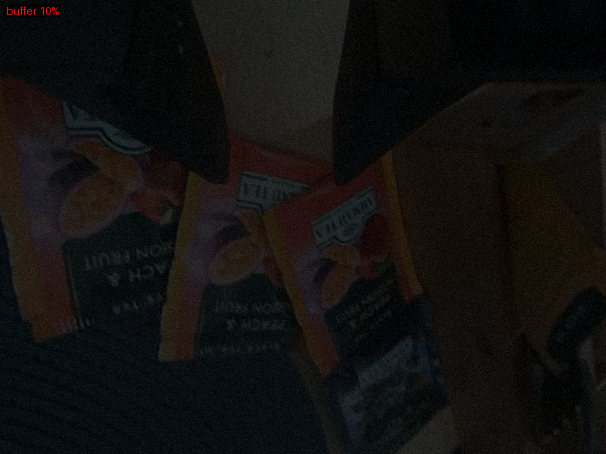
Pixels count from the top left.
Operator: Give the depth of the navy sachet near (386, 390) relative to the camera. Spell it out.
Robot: nineteen centimetres
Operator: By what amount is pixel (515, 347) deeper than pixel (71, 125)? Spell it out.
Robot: six centimetres
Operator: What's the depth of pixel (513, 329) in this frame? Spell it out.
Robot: sixteen centimetres
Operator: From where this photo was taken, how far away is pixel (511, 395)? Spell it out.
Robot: eighteen centimetres
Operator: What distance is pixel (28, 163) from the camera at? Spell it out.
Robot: eleven centimetres
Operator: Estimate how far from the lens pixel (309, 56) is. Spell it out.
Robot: fifteen centimetres
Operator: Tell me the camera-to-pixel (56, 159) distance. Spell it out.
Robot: eleven centimetres
